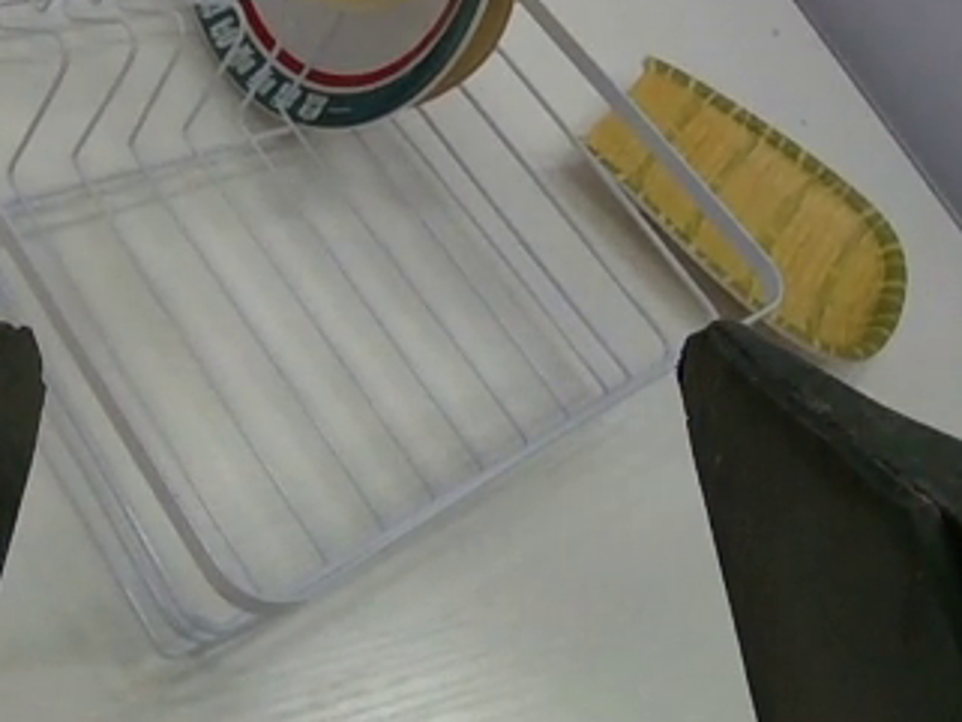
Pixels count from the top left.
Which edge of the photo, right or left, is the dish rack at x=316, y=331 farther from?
Right.
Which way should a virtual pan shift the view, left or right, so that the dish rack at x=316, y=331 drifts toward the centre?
Left.
